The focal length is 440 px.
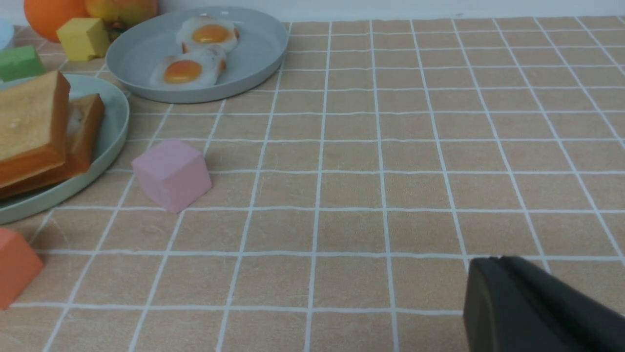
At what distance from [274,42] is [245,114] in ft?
0.413

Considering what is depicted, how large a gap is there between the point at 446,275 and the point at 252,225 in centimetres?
13.2

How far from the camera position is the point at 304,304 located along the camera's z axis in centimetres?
25.9

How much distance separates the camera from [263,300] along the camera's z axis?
262mm

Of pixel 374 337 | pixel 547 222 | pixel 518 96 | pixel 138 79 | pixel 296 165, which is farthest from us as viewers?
pixel 138 79

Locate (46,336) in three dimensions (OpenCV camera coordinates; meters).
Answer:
(-0.156, 0.086, 0.252)

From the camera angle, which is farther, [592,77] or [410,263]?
[592,77]

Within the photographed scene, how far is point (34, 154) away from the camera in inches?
11.18

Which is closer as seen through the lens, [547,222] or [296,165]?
[547,222]

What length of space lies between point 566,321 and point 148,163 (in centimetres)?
27.8

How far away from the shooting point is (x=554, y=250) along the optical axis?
11.04 inches

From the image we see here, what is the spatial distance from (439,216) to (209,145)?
0.645 feet

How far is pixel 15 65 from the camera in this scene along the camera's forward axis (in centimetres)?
42.2

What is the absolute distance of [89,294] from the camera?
10.68 inches

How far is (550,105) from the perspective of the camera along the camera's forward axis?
0.396m

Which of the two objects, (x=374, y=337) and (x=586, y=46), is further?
(x=586, y=46)

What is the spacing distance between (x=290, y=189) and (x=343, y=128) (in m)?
0.087

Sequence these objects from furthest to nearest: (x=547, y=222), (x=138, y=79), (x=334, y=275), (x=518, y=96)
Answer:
(x=138, y=79) > (x=518, y=96) > (x=547, y=222) > (x=334, y=275)

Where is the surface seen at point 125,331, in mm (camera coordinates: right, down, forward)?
(-111, 83, 251)

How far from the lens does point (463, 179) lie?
0.332m

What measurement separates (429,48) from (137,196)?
33.5cm

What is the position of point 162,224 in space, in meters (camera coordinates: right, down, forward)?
(-0.112, 0.028, 0.310)

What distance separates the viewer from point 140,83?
43.8cm
